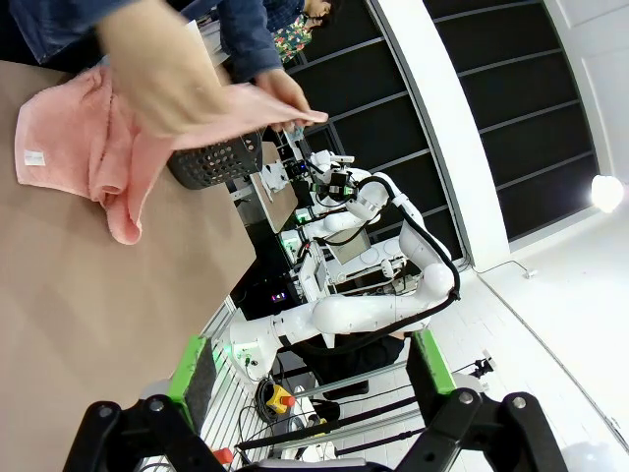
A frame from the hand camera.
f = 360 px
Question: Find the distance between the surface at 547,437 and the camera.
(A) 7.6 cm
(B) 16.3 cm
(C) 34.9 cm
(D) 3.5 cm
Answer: (A)

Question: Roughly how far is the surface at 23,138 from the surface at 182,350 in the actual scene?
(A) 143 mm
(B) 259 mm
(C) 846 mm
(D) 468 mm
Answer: (D)

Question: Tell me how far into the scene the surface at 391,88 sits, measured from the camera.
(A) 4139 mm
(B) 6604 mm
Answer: (A)

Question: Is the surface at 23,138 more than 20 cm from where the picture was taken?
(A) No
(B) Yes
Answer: (B)

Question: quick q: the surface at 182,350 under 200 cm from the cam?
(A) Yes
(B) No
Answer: (A)

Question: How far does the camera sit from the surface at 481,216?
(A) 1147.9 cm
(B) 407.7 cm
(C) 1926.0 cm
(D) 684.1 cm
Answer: (B)

